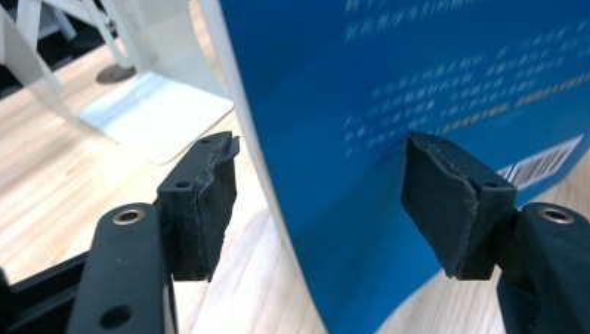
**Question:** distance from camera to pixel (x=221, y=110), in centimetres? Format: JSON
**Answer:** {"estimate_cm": 27.8}

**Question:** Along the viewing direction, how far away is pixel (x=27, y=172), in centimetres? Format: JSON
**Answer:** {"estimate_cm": 25.4}

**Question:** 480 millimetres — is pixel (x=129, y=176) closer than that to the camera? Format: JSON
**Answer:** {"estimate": true}

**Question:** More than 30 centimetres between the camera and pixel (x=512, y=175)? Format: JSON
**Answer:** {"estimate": false}

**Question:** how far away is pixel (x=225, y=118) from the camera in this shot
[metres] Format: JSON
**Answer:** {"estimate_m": 0.271}

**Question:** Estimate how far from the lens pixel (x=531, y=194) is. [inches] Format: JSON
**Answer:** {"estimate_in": 7.0}

